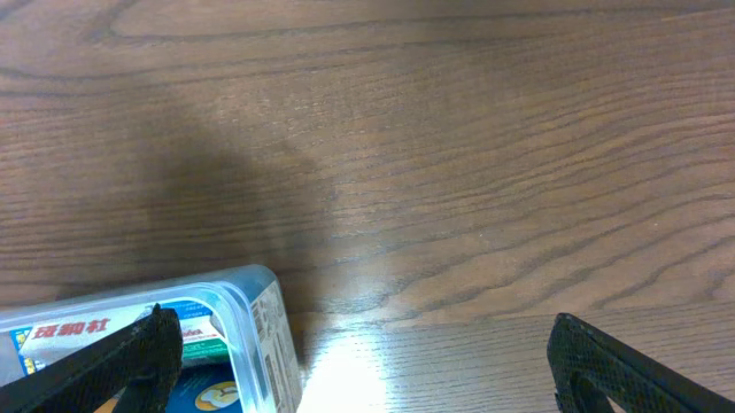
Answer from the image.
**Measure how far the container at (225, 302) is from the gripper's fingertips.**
Approximately 0.116 m

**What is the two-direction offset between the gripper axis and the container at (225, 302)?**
0.070 m left, 0.051 m down

